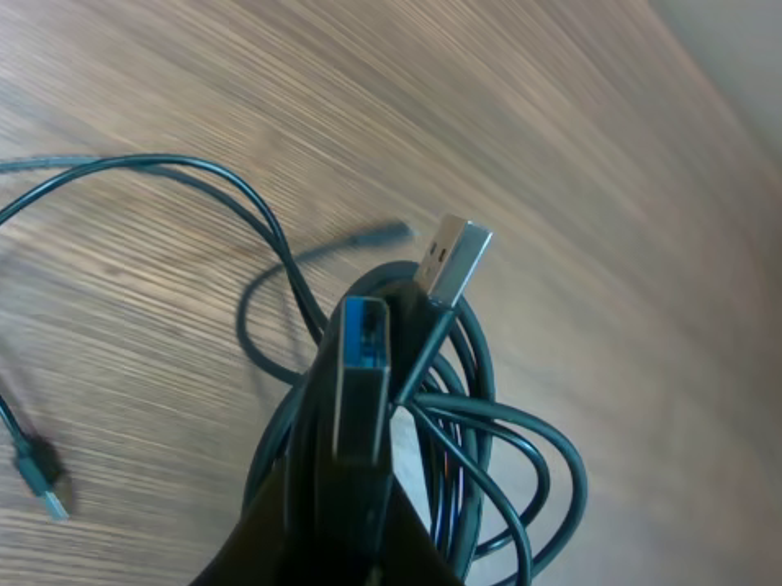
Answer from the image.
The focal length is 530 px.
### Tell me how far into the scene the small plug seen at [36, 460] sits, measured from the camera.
About 192mm.

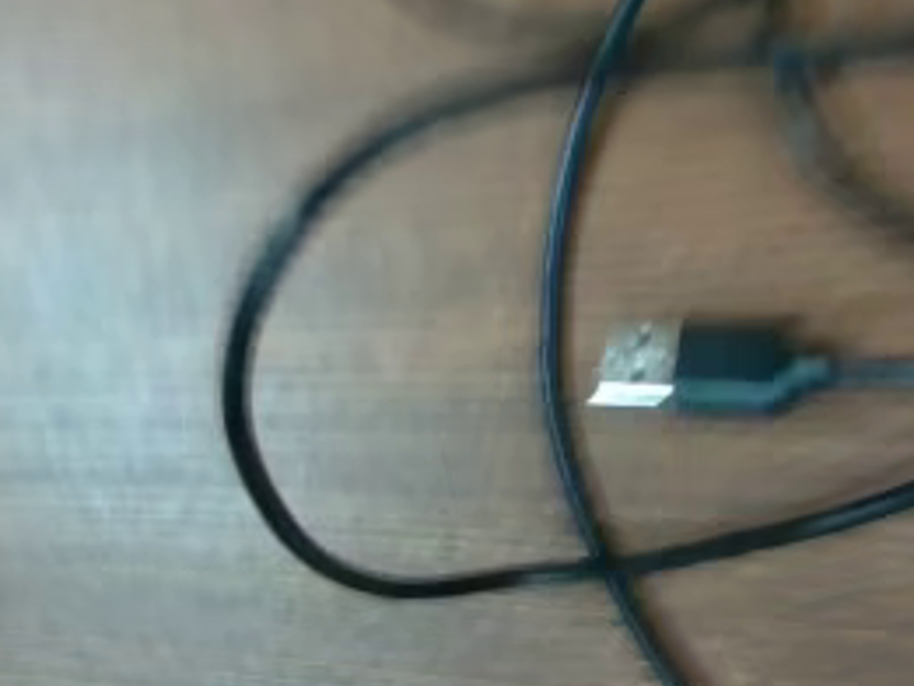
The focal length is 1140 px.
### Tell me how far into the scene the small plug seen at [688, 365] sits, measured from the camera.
About 175mm.

